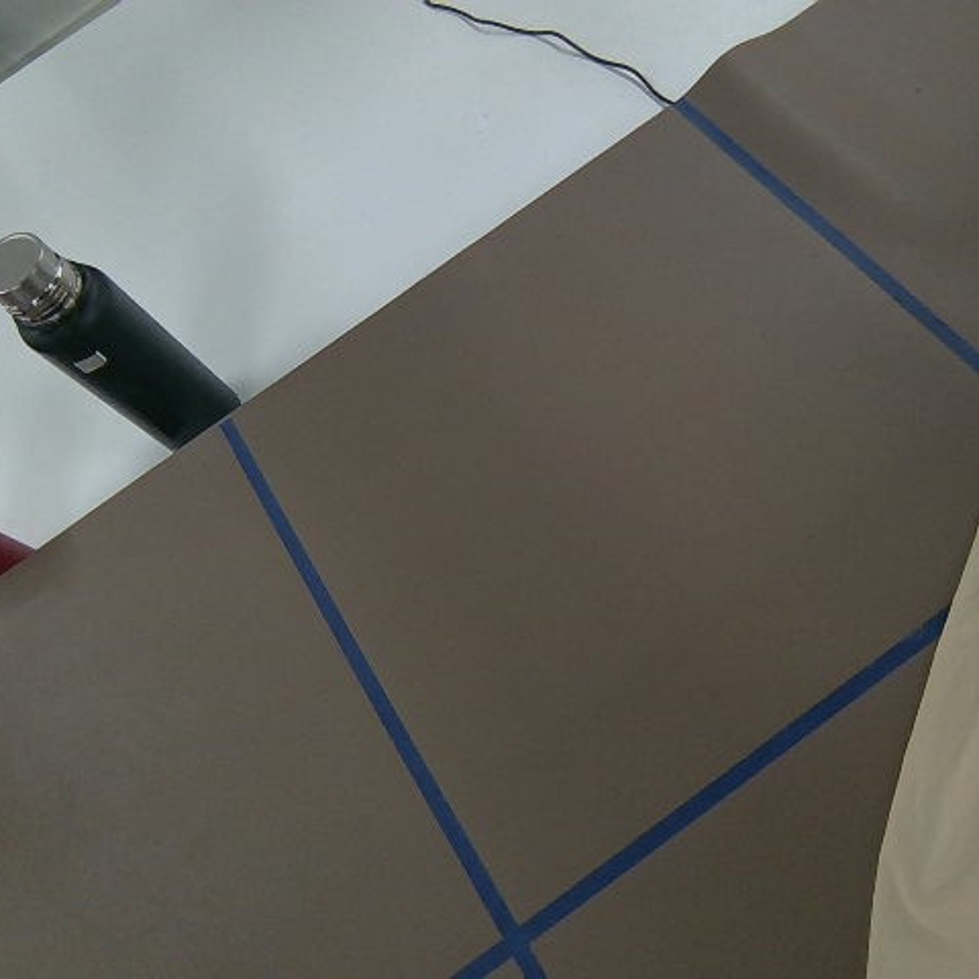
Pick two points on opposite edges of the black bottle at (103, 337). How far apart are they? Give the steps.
True span ≈ 6.6 cm
Edges: (70, 374), (135, 304)
Span in pixels = √((135 - 70)² + (374 - 304)²) = 96 px
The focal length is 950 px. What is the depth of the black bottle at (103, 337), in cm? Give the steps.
Distance from the camera = focal length · true span / span in pixels = 950 · 6.6 / 96 = 65.3 cm
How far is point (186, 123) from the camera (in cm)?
97.8
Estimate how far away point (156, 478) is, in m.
0.669
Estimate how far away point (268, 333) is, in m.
0.837
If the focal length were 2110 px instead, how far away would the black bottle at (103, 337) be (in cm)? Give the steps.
Distance from the camera = focal length · true span / span in pixels = 2110 · 6.6 / 96 = 145.1 cm
